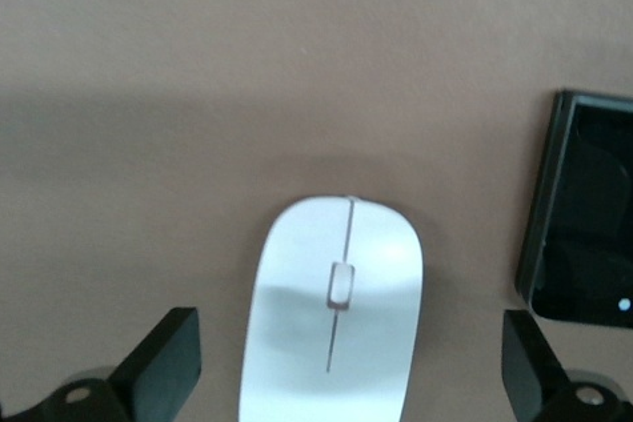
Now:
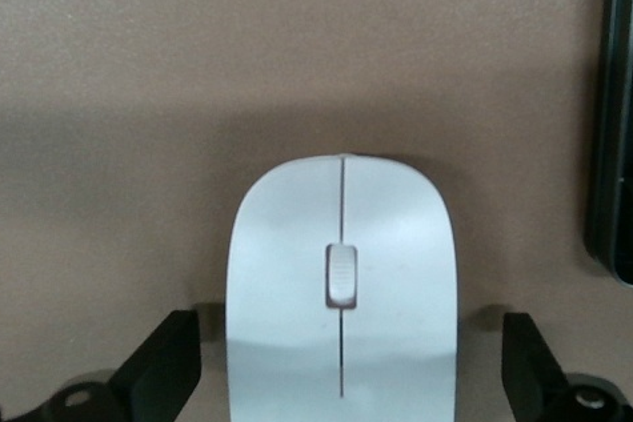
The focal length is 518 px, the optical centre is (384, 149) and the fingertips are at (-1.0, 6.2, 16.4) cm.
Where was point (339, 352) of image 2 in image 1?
[331, 340]
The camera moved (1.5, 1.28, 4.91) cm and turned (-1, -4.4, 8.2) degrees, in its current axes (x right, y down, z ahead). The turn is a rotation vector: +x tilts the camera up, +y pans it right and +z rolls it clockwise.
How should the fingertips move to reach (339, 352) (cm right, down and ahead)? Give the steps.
Match in image 1: (331, 340)
Lens distortion: small
With the camera's turn undone = (331, 340) rotated by (1, 4.4, -8.2) degrees = (398, 332)
Parallax in x = 398 - 339 = 59 px
Pixels from centre = 398 - 384 = 14 px
Depth = (focal length × move right - pixels from centre × move ahead) / parallax = (518 × 1.5 - 14 × 4.91) / 59 = (777 - 68.74) / 59 = 708.26 / 59 = 12.0 cm
Right of the camera = (x - centre x) × depth / focal length = (339 - 384) × 12.0 / 518 = -1.0 cm
Down from the camera = (y - centre y) × depth / focal length = (352 - 149) × 12.0 / 518 = 4.7 cm
From the fingertips = (right, down, depth) - fingertips = (-1.0, 4.7, 12.0) - (-1.0, 6.2, 16.4) = (0.0, -1.5, -4.4) cm
Between the fingers? no
